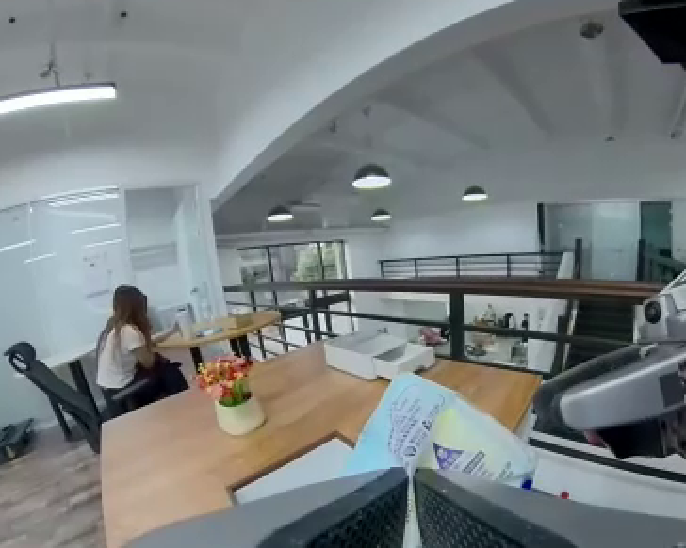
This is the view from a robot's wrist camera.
[INFO] depth of the spot at pixel (449, 505): 0.066 m.
[INFO] the packet at pixel (449, 439) z-depth: 0.105 m.
[INFO] farther object (the spot at pixel (213, 449) | the spot at pixel (604, 155)): The spot at pixel (604, 155).
